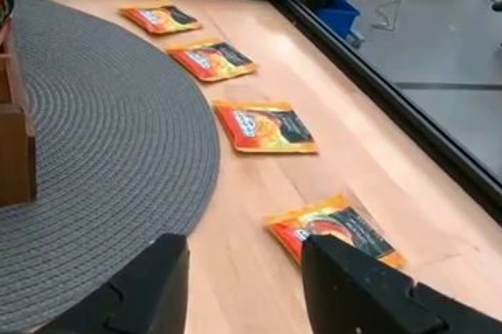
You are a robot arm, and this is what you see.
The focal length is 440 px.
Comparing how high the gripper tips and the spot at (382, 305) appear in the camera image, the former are higher.
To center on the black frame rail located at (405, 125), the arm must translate right.
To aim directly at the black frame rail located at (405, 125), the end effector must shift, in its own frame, down.
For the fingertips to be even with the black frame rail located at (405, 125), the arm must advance 0.311m.
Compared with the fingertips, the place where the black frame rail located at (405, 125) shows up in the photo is higher.
